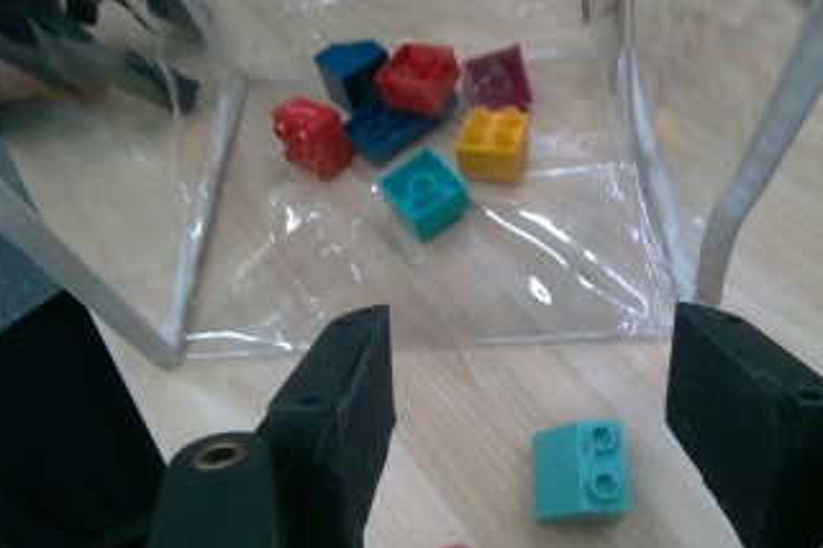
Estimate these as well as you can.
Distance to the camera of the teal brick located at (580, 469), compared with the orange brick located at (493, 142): closer.
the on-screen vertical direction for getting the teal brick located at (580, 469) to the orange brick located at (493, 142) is up
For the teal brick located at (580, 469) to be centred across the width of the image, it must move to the left.
